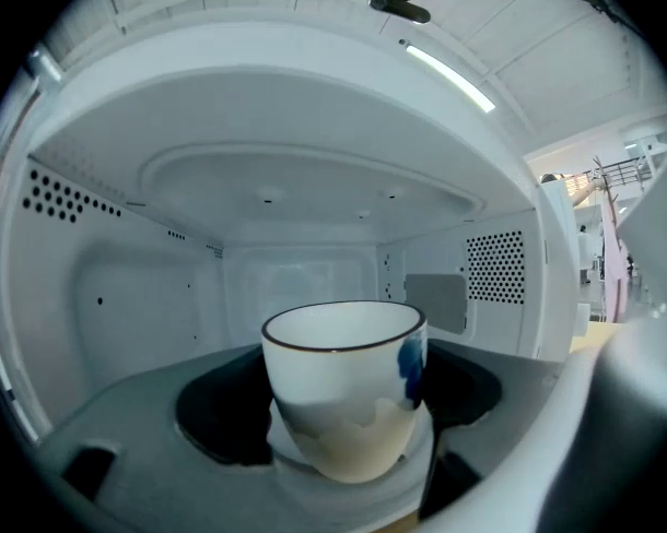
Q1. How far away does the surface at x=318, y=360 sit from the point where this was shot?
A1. About 52 mm.

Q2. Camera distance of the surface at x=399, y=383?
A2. About 55 mm.

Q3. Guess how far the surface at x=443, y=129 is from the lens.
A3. About 61 mm.

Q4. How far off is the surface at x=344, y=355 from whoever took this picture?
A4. About 51 mm.

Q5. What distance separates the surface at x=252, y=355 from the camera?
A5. About 69 mm.

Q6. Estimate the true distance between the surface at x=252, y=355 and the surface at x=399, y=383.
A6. About 67 mm.

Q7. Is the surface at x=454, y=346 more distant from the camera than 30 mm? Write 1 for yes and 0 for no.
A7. 1

